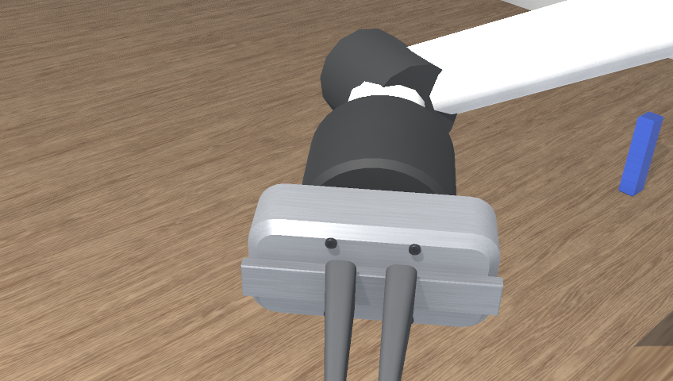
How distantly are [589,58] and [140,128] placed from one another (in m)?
2.255

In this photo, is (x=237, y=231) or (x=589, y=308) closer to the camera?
(x=589, y=308)

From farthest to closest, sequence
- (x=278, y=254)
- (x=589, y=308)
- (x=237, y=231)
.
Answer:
1. (x=237, y=231)
2. (x=589, y=308)
3. (x=278, y=254)

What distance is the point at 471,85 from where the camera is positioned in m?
0.460

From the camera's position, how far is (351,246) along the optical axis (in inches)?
13.49

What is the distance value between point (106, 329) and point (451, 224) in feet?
4.899

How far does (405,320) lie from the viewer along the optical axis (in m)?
0.318

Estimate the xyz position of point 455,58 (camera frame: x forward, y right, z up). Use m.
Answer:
(0.460, 0.065, 0.072)

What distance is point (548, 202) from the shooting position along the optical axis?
2355mm

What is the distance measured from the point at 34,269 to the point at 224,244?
1.427 ft

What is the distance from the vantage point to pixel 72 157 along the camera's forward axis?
237.2 centimetres

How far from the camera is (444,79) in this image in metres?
0.462

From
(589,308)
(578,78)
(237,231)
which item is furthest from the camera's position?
(237,231)

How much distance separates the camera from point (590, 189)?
2.445 m

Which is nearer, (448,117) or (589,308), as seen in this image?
(448,117)

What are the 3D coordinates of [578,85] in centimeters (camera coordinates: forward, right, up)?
(321.0, 92.2, 40.1)

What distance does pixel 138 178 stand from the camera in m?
2.295

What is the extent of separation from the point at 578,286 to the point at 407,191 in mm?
1725

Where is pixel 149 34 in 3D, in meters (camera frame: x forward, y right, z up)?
(3.347, -0.744, 0.621)

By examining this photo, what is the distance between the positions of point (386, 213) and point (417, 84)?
0.131 metres

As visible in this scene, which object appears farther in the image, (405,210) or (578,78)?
(578,78)

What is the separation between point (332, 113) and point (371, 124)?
0.035 metres

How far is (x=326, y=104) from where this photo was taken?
2854 mm
